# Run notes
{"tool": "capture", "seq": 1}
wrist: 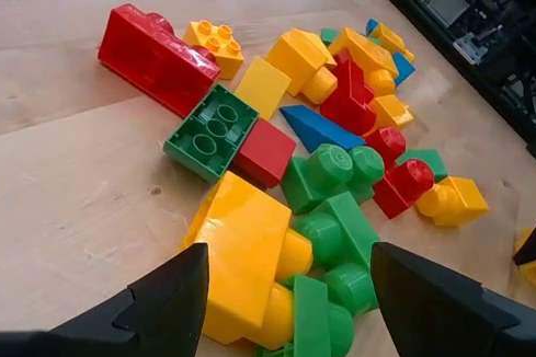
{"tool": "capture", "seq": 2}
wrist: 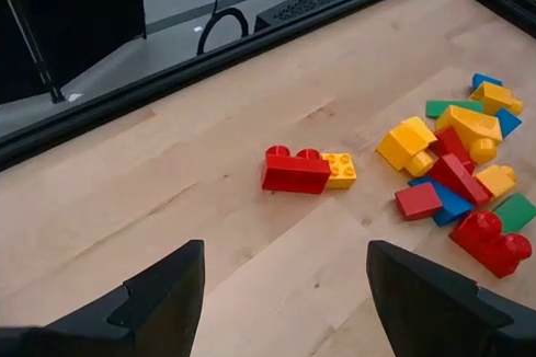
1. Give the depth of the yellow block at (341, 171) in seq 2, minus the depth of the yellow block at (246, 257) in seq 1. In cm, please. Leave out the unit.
21.7
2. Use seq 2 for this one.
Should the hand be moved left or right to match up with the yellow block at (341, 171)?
right
